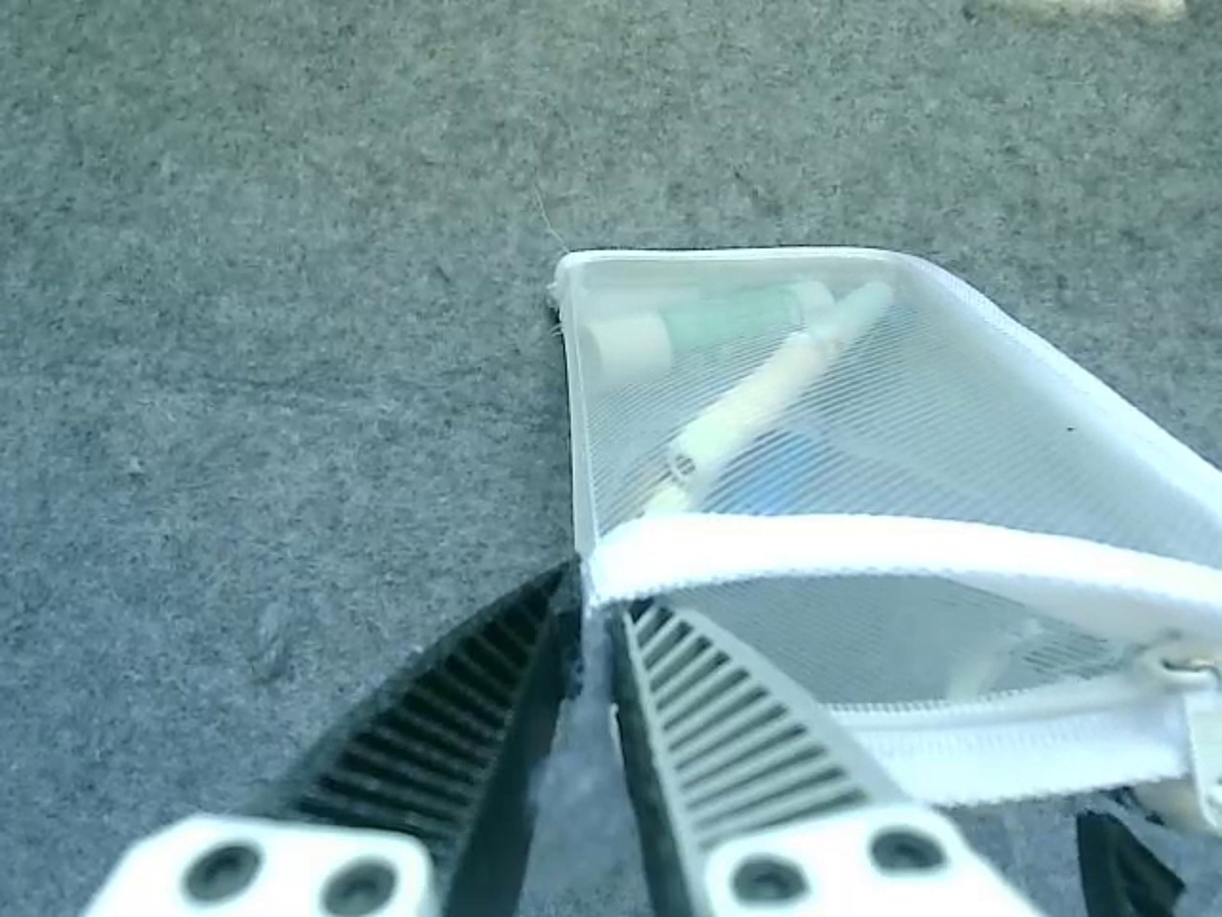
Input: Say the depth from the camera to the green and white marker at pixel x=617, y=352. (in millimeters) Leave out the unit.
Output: 284
